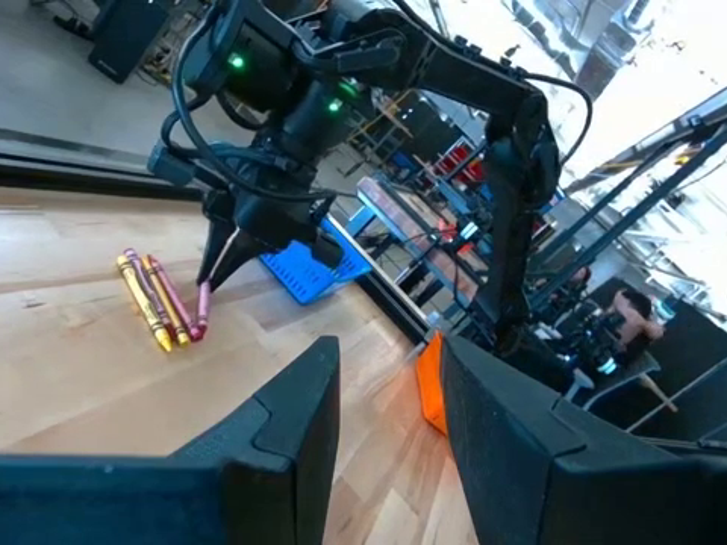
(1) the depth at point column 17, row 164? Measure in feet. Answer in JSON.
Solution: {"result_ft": 1.1}
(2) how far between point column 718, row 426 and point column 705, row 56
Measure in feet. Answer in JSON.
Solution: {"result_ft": 8.7}
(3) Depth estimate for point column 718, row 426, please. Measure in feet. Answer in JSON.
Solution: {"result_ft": 11.7}
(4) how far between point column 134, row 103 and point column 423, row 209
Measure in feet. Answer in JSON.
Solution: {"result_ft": 6.9}
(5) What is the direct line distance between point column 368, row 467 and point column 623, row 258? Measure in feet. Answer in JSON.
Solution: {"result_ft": 15.8}
